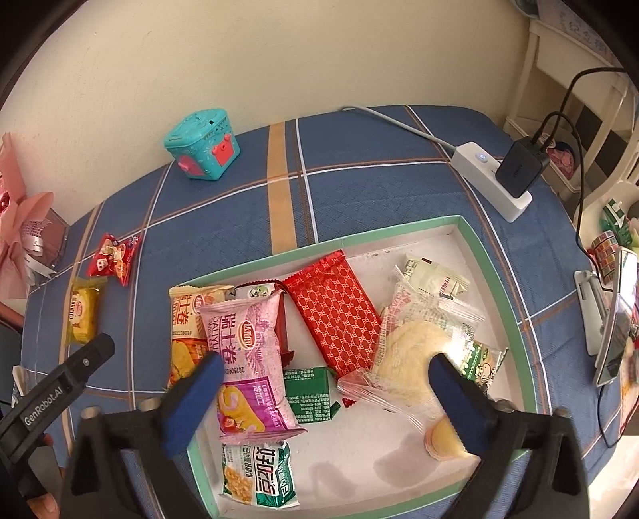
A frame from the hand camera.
Operator: How far is pixel (x=324, y=271) from where the picture was taken?
Robot: I'd estimate 21.5 cm.
Operator: How far away from the viewer does pixel (x=233, y=378) sit?
Robot: Depth: 13.3 cm.
Operator: Identify whichever of pixel (x=410, y=302) and pixel (x=300, y=225) lies farther from the camera.
Robot: Pixel (x=300, y=225) is farther.
